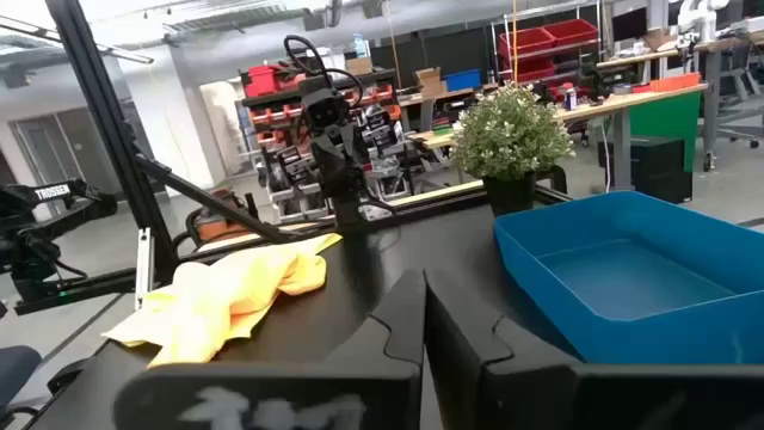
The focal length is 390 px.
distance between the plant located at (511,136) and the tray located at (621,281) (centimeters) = 23.9
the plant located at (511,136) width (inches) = 6.5
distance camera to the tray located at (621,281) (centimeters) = 42.1
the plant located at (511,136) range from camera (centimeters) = 55.1
